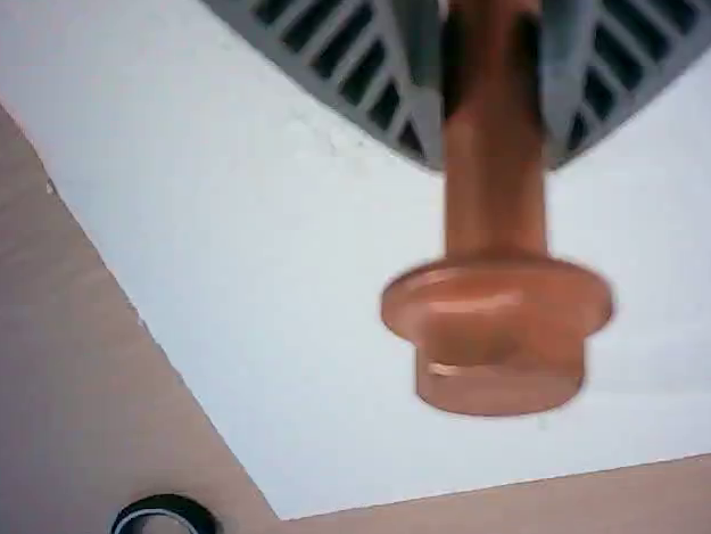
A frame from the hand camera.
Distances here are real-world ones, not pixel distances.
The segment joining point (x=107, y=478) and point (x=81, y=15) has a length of 203 mm.
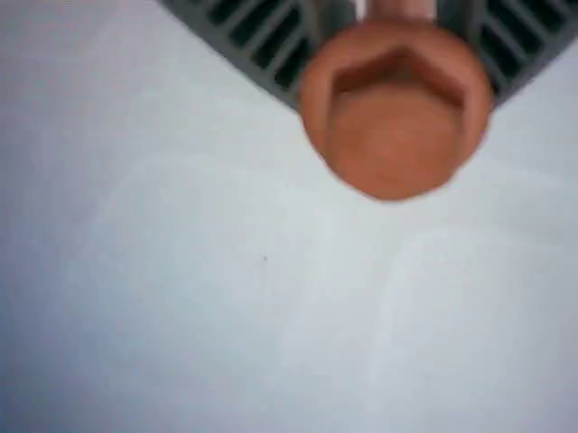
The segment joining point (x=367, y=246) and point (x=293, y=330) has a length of 67 mm.
